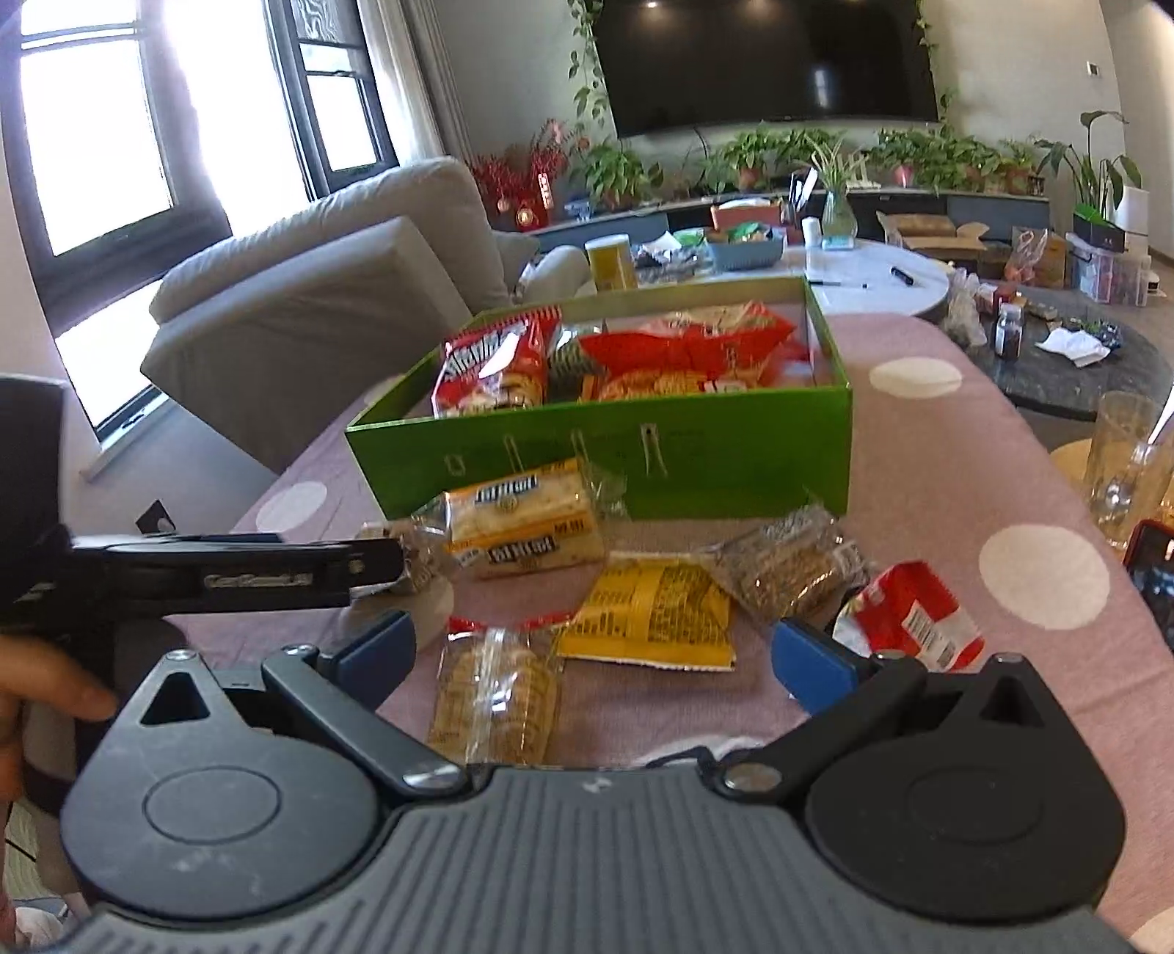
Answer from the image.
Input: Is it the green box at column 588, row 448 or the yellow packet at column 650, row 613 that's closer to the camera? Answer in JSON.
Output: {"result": "yellow packet"}
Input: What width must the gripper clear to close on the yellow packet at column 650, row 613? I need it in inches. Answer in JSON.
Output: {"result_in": 2.3}
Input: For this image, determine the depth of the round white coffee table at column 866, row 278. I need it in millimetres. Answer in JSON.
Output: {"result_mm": 821}
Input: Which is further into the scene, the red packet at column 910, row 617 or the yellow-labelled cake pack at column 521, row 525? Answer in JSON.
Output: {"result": "yellow-labelled cake pack"}
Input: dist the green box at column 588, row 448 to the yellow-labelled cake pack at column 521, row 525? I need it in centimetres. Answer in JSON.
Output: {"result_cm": 5.0}
